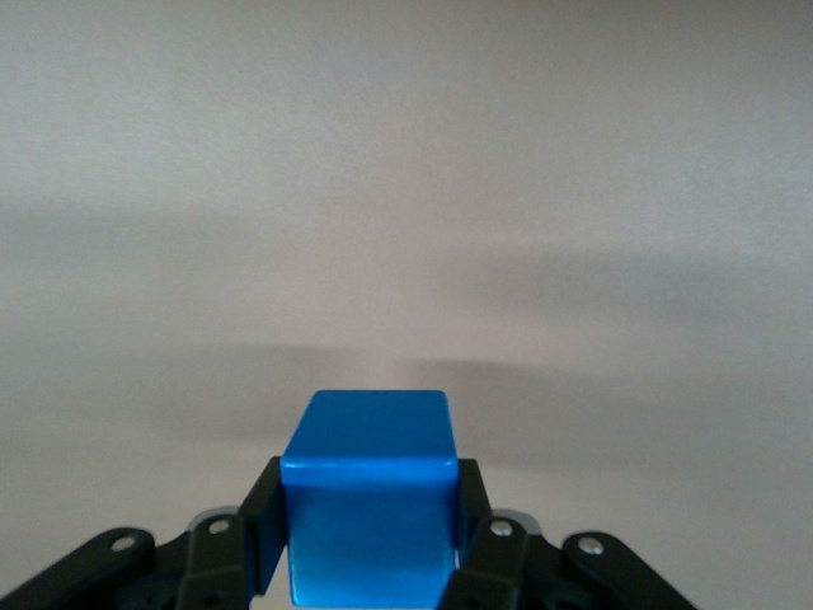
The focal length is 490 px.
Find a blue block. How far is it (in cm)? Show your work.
Position in the image: (369, 496)
Endpoints: (286, 504), (456, 496)
Apparent size = √((456 − 286)² + (504 − 496)²) = 170 px
Physical size ≈ 4.7 cm
Distance = focal length × physical size ÷ apparent size = 490 × 4.7 ÷ 170 = 13.5 cm
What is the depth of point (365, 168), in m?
0.243
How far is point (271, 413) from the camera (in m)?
0.271
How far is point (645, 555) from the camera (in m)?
0.286
